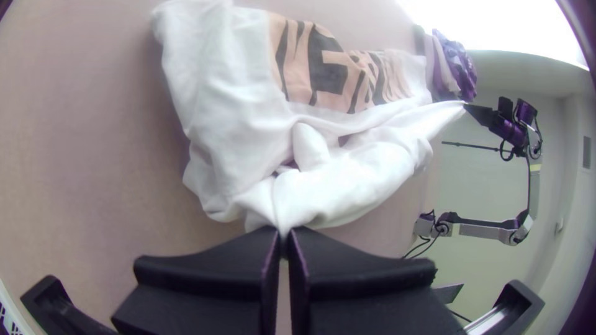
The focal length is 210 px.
Query: Please tell me the depth of point 161,11 as seen from the camera. Give it in metres. Tell me briefly.
Result: I'd say 0.114 metres.
Query: What's the camera depth reading for point 337,7 in metres? Tell me briefly.
Result: Point 337,7 sits about 0.244 metres away.
Query: Judging by depth only, is point 126,240 nearer to the viewer than point 380,59? (Y/N)
Result: Y
Query: In three-dimensional space, how far apart are point 461,194 and point 337,7 in metres? Tell me briefly.
Result: 1.749 metres or so.
Query: Which one's further back, point 461,194 or point 403,71? Tell me briefly.
Result: Point 461,194 is more distant.
Query: Please estimate how far point 403,71 lies from point 161,11. Give it in metres. Tell me briefly.
Result: I'd say 0.441 metres.
Query: Could you estimate how far point 261,238 is from the camera in metres? Tell me briefly.
Result: Looks like 0.078 metres.
